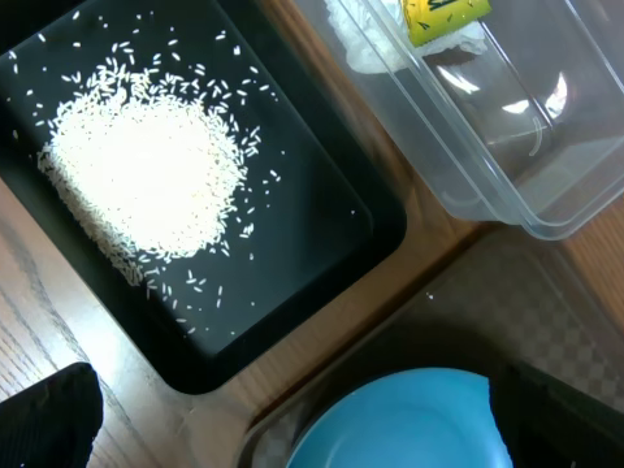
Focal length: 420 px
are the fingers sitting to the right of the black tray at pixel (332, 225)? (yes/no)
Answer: no
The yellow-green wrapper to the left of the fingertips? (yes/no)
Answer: no
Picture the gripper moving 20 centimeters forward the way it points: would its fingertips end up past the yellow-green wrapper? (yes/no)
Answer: no
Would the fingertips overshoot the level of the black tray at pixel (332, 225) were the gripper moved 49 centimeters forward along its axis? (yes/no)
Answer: yes
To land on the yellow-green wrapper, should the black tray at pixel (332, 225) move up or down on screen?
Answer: up
